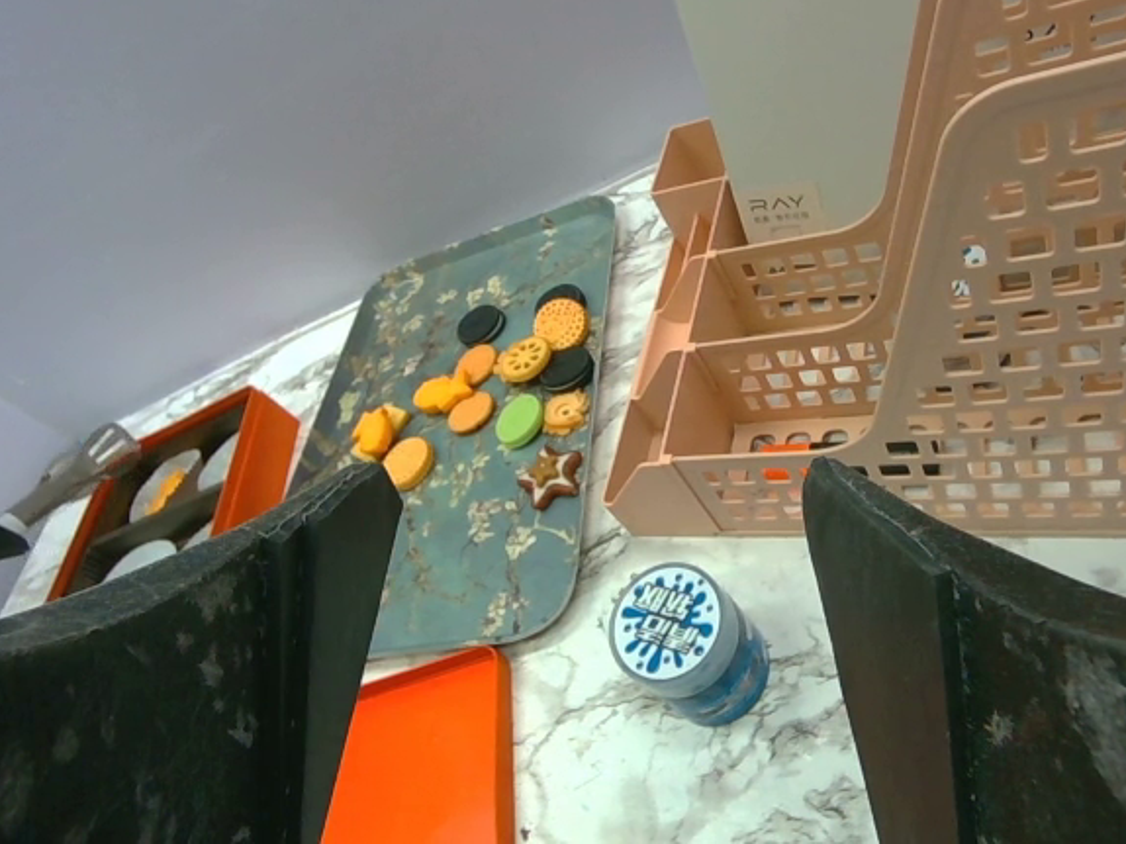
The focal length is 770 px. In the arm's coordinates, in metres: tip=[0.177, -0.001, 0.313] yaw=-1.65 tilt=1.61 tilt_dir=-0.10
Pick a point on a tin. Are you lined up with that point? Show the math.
Tin: pixel (674, 625)
Spot straight below the gripper: (897, 825)
Offset right in the image ≈ -0.075 m
Offset up in the image ≈ 0.083 m
Image right, in the arm's axes = (cos(yaw), sin(yaw)) = (cos(-1.65), sin(-1.65)) = (-0.079, -0.997)
Image up, in the arm's axes = (-sin(yaw), cos(yaw)) = (0.997, -0.079)
Move = offset right × image right + offset up × image up = -0.075 × (-0.079, -0.997) + 0.083 × (0.997, -0.079) = (0.089, 0.068) m
Goal = tip + move = (0.177, -0.001) + (0.089, 0.068) = (0.266, 0.067) m
Distance to move = √(0.089² + 0.068²) = 0.112 m
Lined up (within 0.02 m)? 0.112 ≥ 0.02, so no
